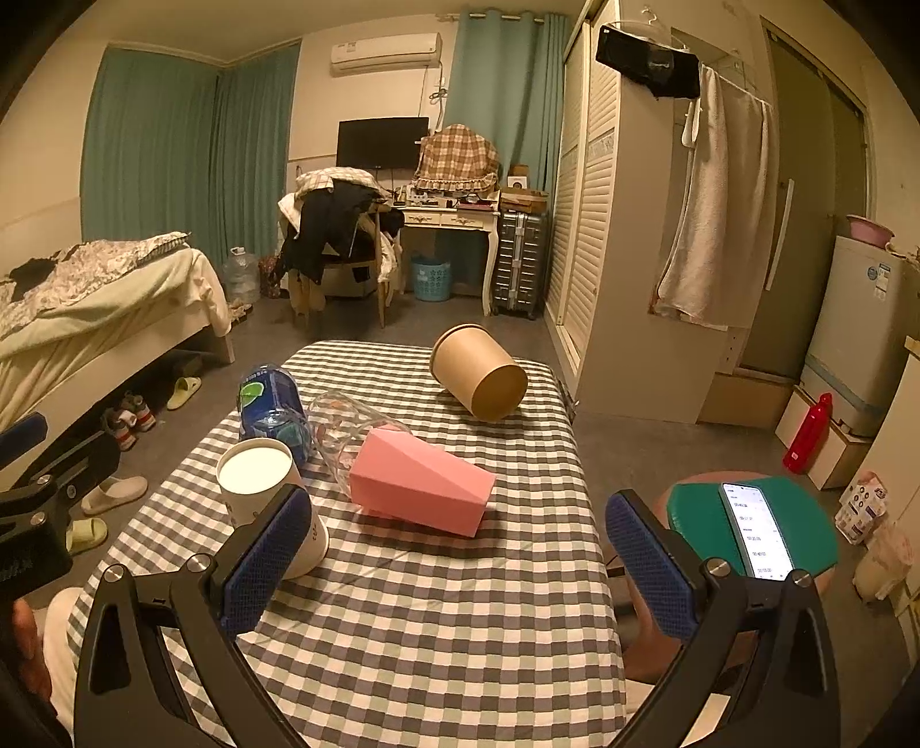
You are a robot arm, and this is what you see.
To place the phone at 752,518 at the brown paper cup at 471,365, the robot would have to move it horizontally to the left in the image.
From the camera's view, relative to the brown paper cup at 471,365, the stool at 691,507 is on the right.
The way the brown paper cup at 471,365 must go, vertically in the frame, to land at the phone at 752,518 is down.
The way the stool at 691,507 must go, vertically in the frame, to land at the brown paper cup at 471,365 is up.
